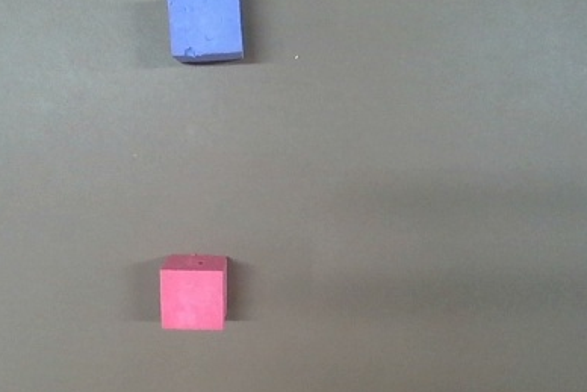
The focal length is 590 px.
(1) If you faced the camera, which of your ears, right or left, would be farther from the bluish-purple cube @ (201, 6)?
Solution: Left.
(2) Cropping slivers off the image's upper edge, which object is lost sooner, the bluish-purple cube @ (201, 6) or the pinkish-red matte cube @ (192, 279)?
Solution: The bluish-purple cube.
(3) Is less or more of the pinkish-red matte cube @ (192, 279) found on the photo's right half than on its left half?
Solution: Less.
